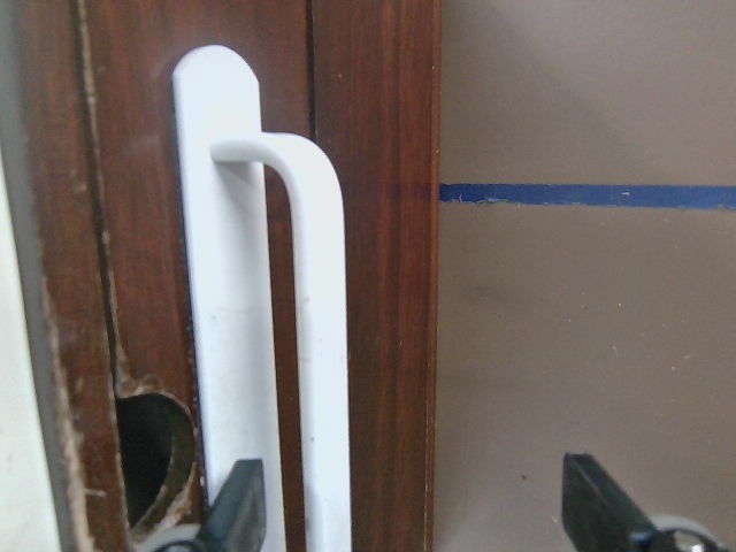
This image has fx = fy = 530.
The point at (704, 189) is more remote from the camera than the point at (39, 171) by 0.12 metres.
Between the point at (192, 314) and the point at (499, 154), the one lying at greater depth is the point at (499, 154).
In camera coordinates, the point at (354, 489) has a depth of 0.23 metres.
